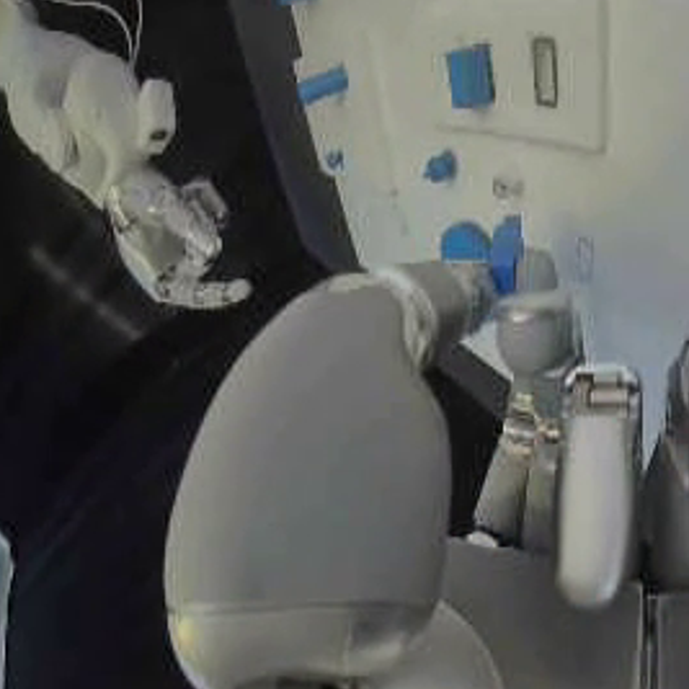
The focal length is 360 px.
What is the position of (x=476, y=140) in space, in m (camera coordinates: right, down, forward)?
(0.069, -0.093, 0.174)

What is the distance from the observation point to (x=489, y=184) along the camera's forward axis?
0.18 m

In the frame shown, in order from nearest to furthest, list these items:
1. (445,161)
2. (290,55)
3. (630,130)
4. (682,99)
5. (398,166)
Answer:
(682,99)
(630,130)
(445,161)
(398,166)
(290,55)

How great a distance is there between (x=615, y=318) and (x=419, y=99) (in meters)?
0.16

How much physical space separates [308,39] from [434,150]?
0.583ft

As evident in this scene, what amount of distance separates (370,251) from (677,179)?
13.48 inches

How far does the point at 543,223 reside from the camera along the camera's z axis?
156mm

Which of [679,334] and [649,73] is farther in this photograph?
[679,334]

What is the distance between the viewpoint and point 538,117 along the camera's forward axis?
122mm

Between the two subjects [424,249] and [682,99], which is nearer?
[682,99]

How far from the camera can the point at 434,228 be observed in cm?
25.5

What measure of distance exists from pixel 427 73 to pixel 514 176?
2.87 inches

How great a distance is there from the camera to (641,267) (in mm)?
112

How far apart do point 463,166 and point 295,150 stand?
0.35 metres

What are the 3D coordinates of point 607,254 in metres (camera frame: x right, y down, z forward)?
(0.118, -0.034, 0.126)

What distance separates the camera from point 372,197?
0.33 m

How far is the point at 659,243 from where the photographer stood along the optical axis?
0.10m

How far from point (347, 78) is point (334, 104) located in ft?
0.16

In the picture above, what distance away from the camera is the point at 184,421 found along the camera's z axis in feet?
3.77

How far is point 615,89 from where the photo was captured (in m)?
0.09

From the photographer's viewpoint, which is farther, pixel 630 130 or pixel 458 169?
pixel 458 169

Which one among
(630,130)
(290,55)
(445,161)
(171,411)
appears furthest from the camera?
(171,411)

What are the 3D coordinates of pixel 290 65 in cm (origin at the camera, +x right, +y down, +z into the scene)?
(-7.9, -25.6, 37.0)
